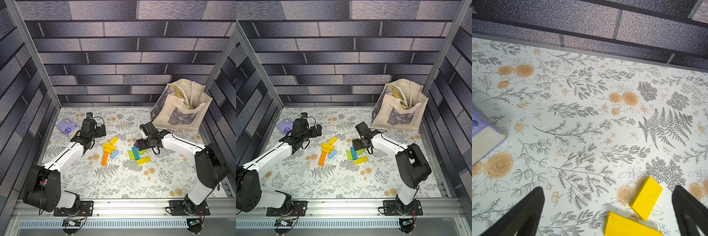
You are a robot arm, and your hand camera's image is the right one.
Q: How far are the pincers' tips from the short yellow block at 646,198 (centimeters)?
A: Around 17.1 centimeters, I'd say.
